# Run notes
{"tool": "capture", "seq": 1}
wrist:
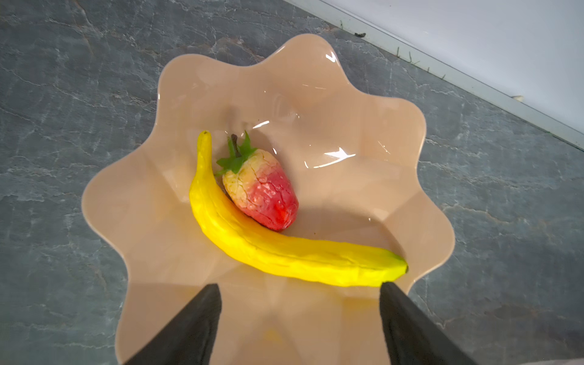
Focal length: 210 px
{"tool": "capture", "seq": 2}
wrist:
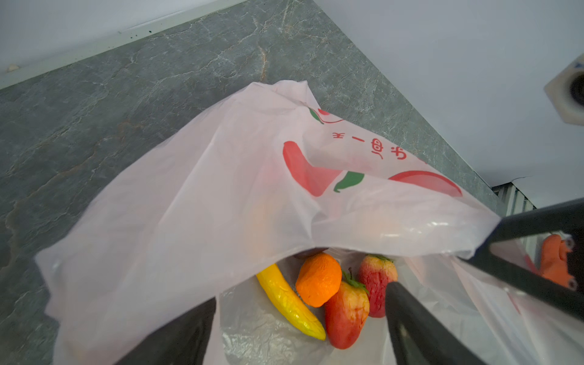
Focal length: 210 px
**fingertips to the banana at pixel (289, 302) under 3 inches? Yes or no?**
No.

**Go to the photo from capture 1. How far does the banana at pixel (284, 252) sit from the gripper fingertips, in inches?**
3.2

